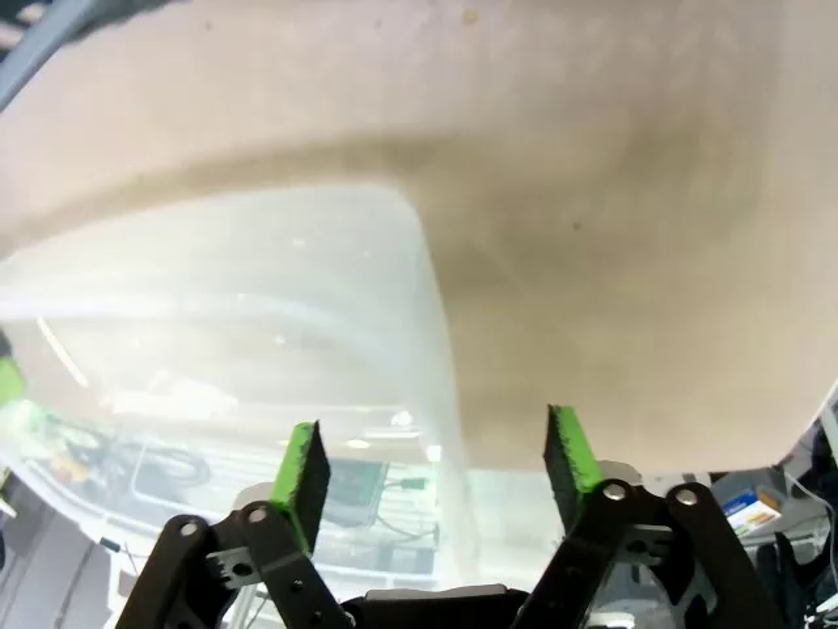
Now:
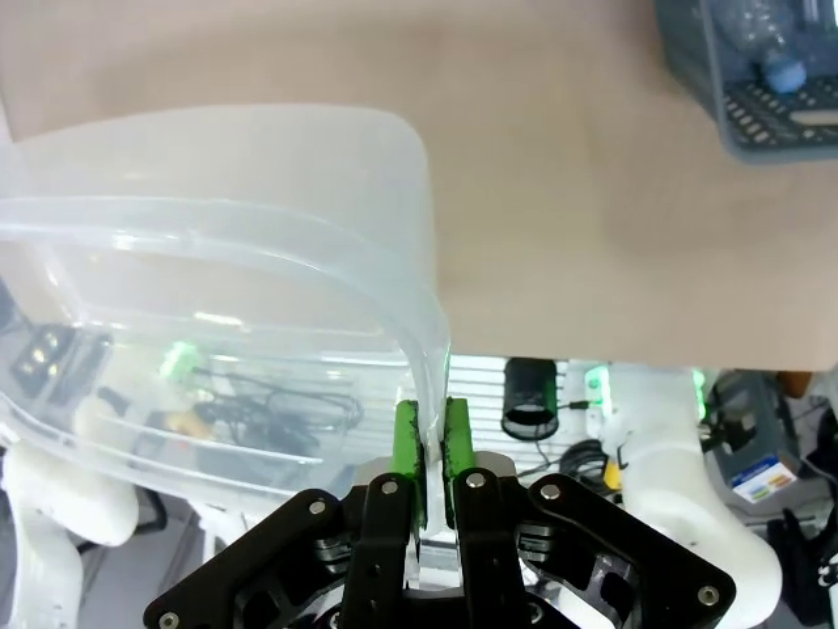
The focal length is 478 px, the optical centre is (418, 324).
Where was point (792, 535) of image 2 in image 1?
[784, 560]
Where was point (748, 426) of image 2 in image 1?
hidden
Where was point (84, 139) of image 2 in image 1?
out of view
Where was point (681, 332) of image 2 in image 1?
[458, 429]
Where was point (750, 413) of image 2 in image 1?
hidden
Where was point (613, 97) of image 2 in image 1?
[161, 53]
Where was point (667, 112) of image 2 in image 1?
[253, 43]
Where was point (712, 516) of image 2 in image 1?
out of view
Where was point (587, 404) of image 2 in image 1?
[424, 483]
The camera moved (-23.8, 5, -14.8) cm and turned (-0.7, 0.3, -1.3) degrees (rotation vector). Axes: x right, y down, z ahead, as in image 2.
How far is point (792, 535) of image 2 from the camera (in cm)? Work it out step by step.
Same point in image 1: (784, 560)
Lens distortion: too large to triangulate
Depth by eye ~ 175.6 cm
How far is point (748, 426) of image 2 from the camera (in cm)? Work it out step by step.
Same point in image 1: hidden, so can't triangulate
Depth by eye ~ 139.5 cm
